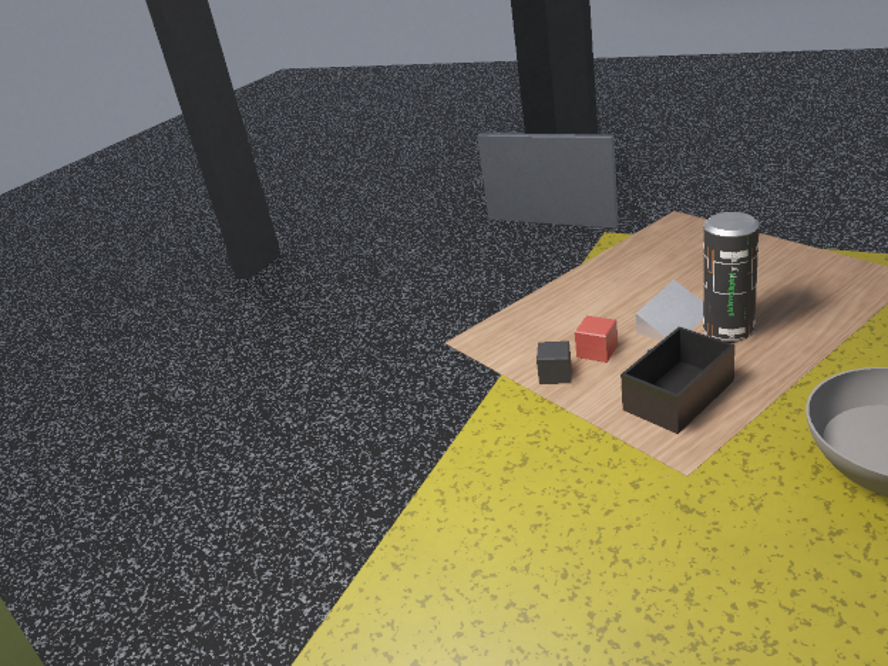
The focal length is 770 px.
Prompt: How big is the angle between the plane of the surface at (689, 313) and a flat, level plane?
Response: 29 deg.

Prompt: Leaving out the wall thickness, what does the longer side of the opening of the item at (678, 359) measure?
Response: 9.5 centimetres.

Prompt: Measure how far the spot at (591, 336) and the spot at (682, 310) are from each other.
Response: 12.9 centimetres.

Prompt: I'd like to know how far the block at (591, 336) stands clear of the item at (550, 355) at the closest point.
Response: 1.5 centimetres.

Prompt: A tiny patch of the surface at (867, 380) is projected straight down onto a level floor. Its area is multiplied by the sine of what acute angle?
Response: 18 deg.

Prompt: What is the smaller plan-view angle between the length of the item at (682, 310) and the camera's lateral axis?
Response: 47 deg.

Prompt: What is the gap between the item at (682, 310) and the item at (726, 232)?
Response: 0.9 centimetres.

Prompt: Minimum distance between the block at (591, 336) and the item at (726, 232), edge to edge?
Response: 9.5 centimetres.

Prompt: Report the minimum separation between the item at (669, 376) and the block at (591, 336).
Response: 5.9 centimetres.

